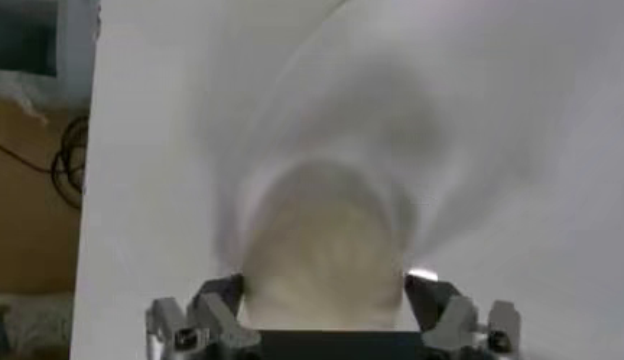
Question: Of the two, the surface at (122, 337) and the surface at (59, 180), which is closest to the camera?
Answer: The surface at (122, 337).

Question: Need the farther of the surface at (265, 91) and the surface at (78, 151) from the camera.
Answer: The surface at (78, 151).

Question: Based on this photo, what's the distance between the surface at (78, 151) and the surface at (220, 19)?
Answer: 87.5 centimetres.

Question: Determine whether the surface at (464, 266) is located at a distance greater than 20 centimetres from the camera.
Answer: Yes.

